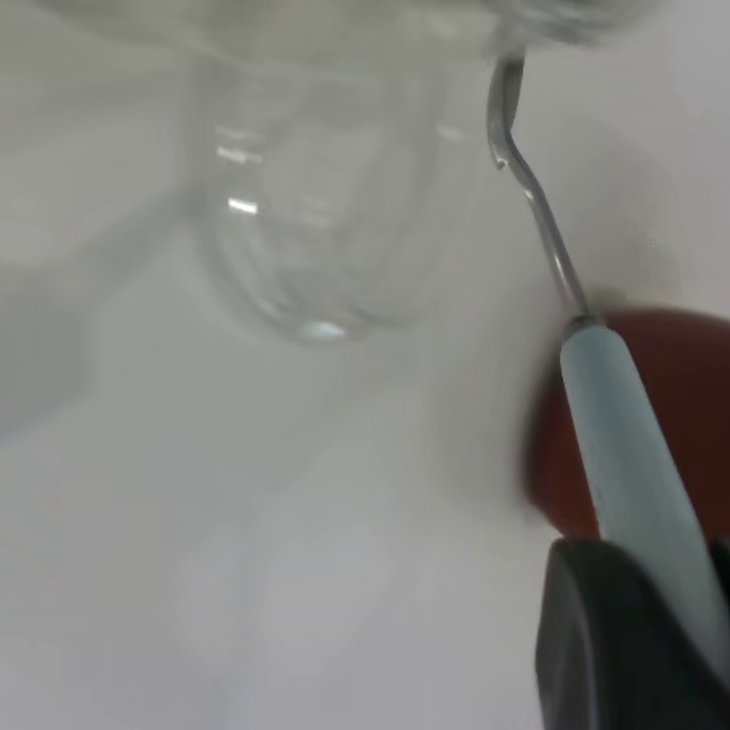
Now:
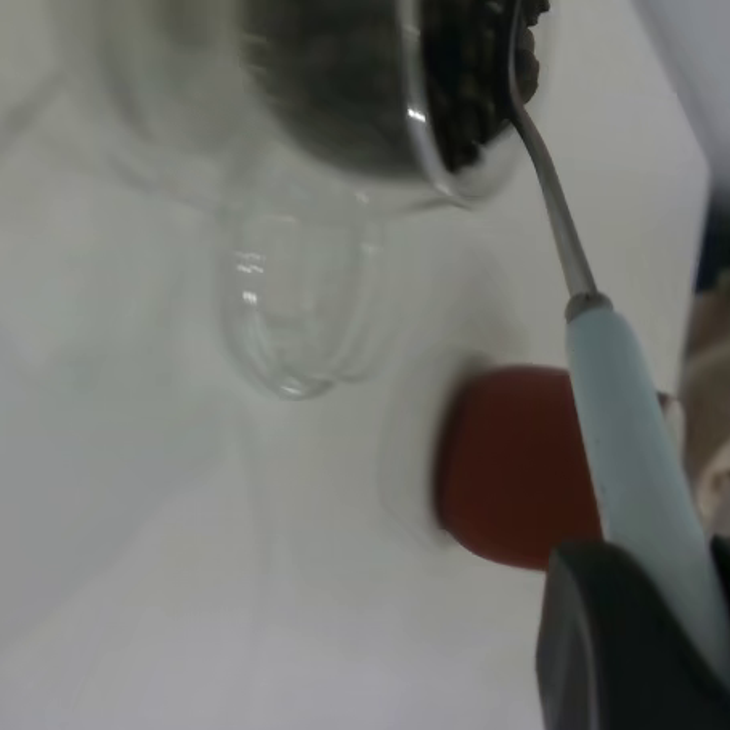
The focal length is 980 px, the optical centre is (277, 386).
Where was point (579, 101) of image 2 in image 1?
out of view
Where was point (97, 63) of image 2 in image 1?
out of view
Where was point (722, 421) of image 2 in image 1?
out of view
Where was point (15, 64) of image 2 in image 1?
out of view
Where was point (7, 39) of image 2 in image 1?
out of view
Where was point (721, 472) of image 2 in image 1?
out of view
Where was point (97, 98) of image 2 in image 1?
out of view
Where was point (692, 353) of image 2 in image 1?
out of view
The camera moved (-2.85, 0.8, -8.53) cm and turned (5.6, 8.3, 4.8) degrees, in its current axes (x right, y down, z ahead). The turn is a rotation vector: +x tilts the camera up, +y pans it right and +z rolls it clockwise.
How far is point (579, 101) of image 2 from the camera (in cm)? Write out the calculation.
Match in image 1: out of view, so can't triangulate
Estimated depth ≈ 57.8 cm
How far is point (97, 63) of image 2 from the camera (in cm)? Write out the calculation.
Match in image 1: out of view, so can't triangulate
Estimated depth ≈ 22.4 cm
